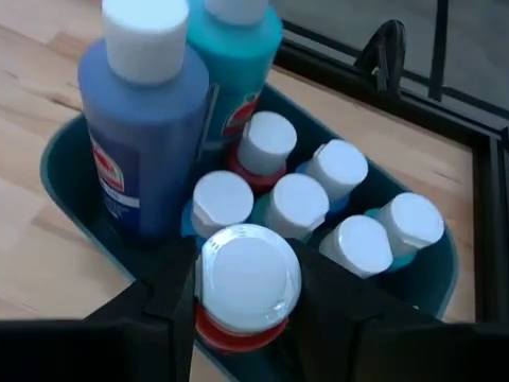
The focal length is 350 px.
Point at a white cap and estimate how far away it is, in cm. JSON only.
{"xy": [146, 24], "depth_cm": 10.3}
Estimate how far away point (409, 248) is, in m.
0.17
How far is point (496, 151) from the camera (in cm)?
32.1
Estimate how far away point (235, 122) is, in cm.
18.2
